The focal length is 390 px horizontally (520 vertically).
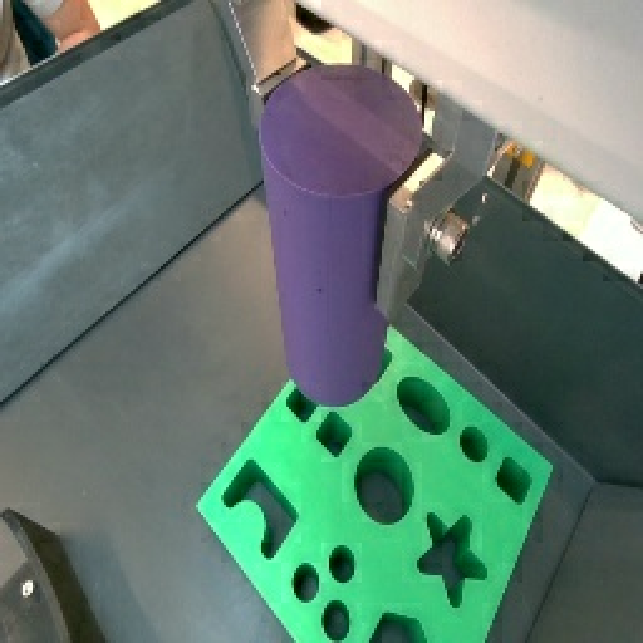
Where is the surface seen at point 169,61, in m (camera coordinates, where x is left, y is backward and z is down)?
(0.186, -0.501, -0.251)

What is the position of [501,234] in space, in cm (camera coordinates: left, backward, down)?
(-17.2, -35.8, -6.0)

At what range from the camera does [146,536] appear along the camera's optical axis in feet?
1.238

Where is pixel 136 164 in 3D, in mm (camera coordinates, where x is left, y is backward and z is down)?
(226, -495, -150)

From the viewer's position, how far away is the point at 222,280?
1.678 ft

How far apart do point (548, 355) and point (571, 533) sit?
131 millimetres

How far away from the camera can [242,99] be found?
0.566 meters

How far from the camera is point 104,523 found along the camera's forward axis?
382 mm

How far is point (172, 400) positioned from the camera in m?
0.438

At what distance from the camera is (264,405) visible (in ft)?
1.426

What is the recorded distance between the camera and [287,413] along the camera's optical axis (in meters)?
0.378

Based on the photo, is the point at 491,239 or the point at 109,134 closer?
the point at 491,239

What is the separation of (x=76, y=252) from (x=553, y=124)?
0.515 meters

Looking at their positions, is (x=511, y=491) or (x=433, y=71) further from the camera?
(x=511, y=491)

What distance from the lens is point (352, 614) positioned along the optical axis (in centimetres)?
30.4

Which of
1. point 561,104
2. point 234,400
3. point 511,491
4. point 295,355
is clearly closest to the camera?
point 561,104

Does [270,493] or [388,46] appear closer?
[388,46]

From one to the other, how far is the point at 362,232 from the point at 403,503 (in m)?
0.311

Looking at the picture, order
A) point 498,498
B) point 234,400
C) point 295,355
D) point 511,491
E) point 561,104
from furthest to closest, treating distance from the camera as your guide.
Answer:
point 234,400, point 511,491, point 498,498, point 295,355, point 561,104

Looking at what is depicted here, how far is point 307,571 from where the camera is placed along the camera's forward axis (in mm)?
337

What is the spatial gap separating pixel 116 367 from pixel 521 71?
1.568 feet

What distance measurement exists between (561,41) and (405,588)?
12.49 inches

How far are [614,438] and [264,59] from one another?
403mm
